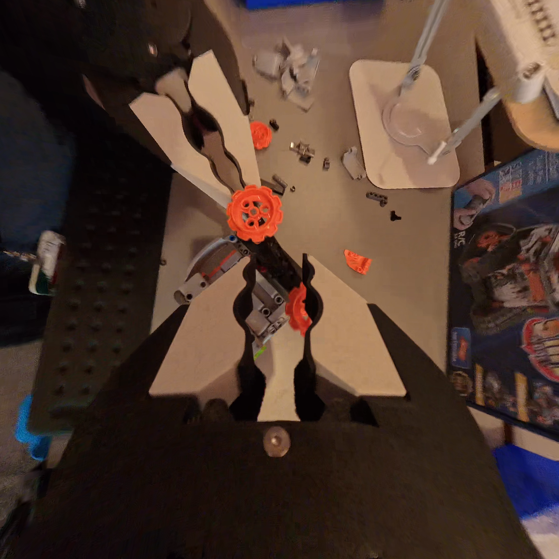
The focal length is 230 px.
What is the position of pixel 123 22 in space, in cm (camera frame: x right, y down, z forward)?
(-9.1, -15.0, 13.7)

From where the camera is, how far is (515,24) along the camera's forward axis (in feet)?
0.652

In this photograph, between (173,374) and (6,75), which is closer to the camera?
(173,374)

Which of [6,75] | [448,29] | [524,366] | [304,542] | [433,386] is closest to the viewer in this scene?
[304,542]

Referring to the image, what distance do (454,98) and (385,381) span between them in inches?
22.41

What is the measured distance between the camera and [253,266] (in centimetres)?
12.1

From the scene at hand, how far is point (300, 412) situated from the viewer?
29.8 cm

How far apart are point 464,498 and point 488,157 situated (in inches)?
22.37

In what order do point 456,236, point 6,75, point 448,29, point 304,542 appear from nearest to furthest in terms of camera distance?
point 304,542 < point 6,75 < point 456,236 < point 448,29

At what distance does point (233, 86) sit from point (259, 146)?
0.187m

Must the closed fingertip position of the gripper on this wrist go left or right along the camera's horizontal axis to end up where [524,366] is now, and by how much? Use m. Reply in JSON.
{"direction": "right", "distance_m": 0.261}

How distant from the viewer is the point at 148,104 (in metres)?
0.152

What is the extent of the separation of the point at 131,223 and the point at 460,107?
22.29 inches

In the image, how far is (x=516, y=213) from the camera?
283mm

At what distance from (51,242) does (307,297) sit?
30.1 cm

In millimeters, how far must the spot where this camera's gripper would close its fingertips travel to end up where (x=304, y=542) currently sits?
128

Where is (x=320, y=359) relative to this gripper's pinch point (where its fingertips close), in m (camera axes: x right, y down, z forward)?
(0.012, 0.039, -0.081)

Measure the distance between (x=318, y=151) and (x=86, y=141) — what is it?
30.1 cm

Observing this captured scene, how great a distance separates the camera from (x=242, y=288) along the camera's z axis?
101 millimetres

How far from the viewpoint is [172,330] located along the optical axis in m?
0.081

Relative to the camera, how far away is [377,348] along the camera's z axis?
0.075m

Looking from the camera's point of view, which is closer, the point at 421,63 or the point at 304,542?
the point at 304,542

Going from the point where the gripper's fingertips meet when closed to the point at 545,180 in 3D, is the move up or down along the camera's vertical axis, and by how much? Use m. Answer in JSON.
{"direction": "up", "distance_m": 0.096}

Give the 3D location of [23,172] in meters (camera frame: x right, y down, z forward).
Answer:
(-0.236, -0.098, 0.216)

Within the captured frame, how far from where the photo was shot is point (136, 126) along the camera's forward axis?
6.06 inches

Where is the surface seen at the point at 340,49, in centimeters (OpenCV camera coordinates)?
(10.2, -38.2, 39.0)

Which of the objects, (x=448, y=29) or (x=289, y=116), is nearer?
(x=289, y=116)
